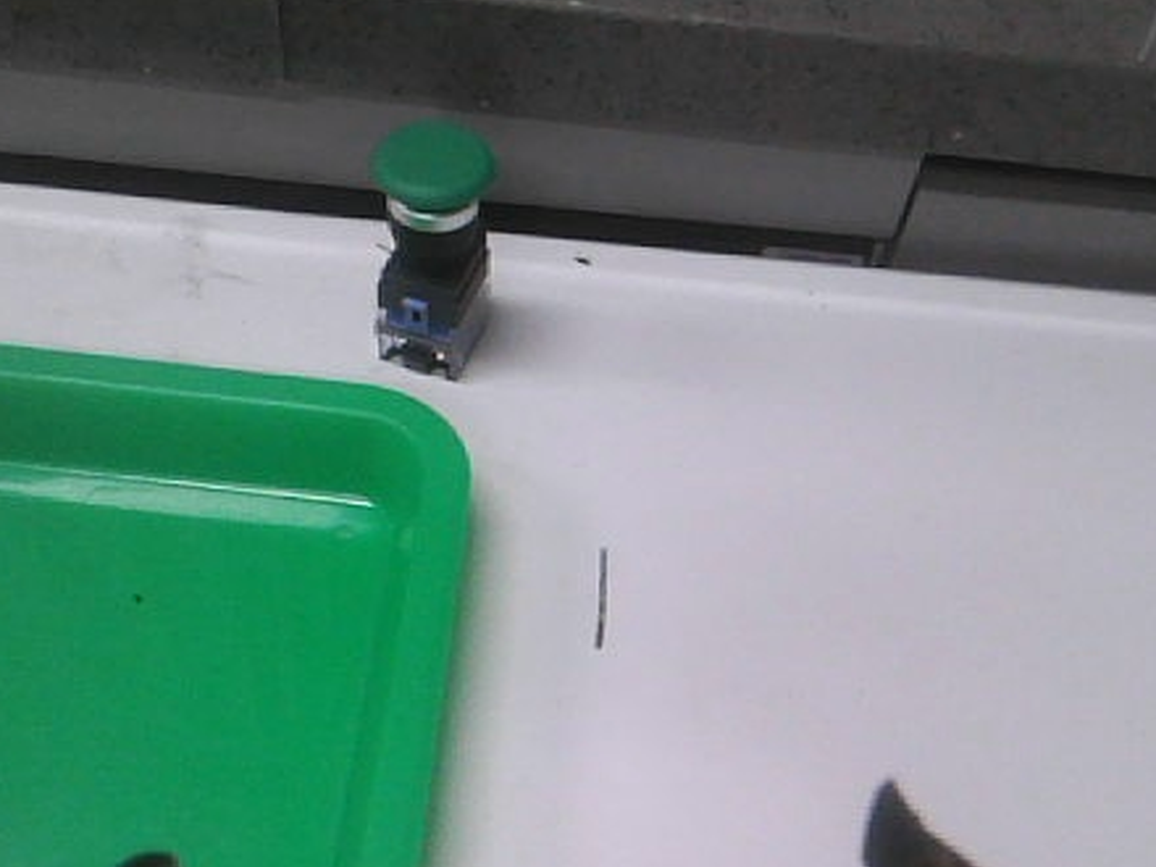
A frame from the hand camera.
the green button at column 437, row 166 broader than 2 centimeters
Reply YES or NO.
YES
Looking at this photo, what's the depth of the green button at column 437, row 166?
15.6 inches
